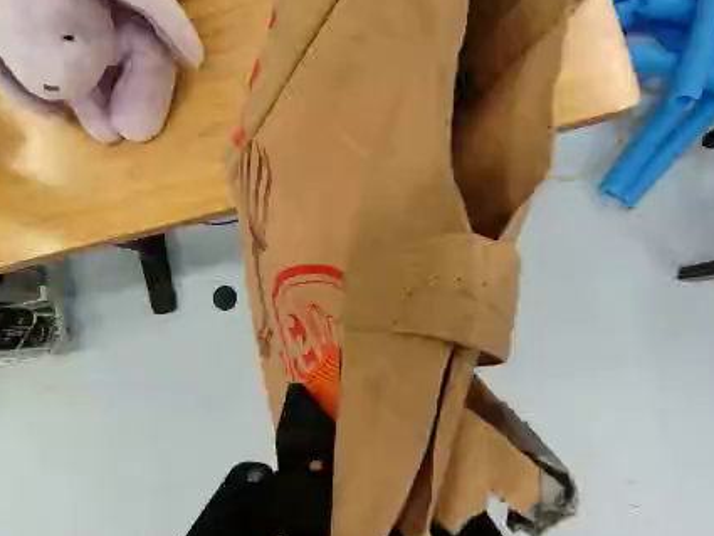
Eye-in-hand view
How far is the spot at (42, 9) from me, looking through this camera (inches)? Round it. 13 inches
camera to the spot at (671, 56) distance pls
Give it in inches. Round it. 39 inches
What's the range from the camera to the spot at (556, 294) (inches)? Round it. 44 inches
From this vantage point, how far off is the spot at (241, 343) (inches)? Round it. 46 inches
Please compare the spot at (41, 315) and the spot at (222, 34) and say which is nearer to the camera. The spot at (222, 34)
